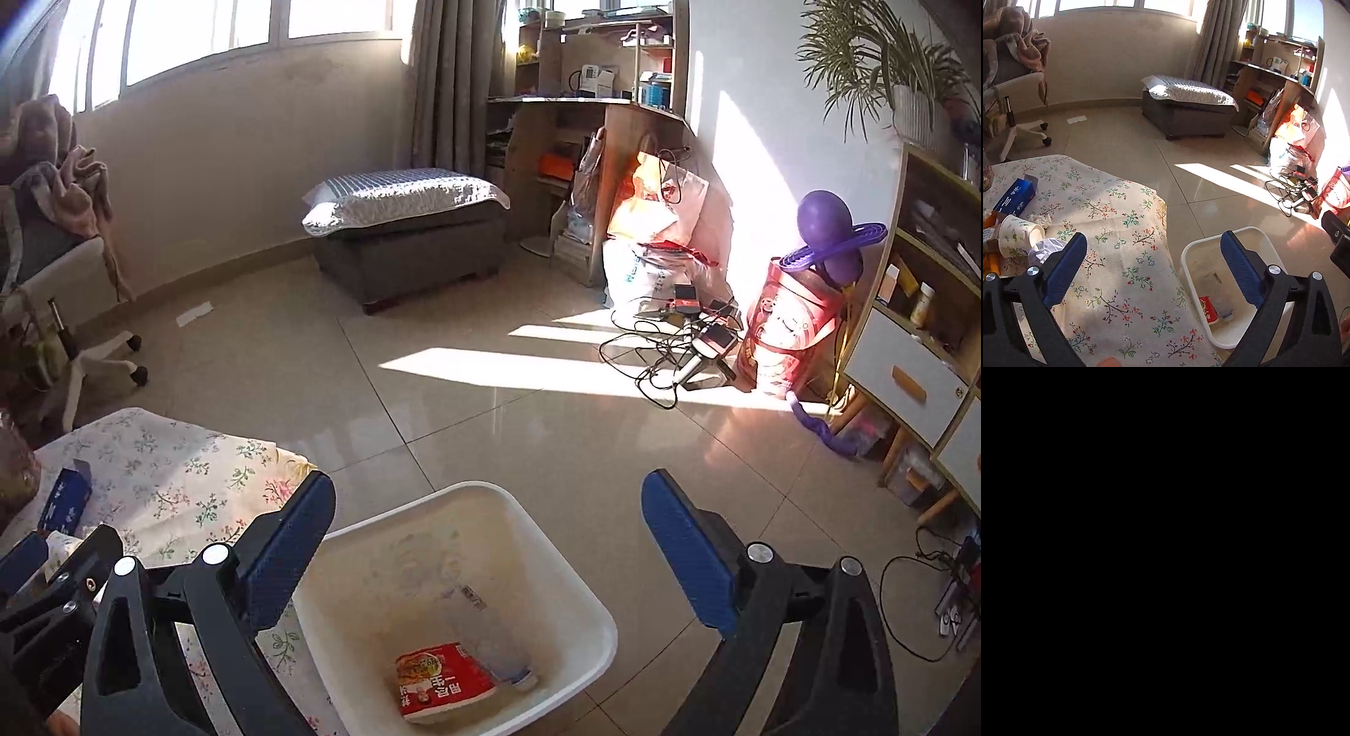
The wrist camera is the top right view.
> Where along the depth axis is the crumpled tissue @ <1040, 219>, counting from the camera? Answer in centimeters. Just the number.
25.7
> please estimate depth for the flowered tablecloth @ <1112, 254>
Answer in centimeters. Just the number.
25.8
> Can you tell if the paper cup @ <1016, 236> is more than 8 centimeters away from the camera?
yes
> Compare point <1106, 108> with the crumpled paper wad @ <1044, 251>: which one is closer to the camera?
crumpled paper wad @ <1044, 251>
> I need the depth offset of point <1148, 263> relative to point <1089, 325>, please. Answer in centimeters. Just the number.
9.2
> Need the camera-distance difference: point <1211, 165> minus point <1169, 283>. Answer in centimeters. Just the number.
77.9
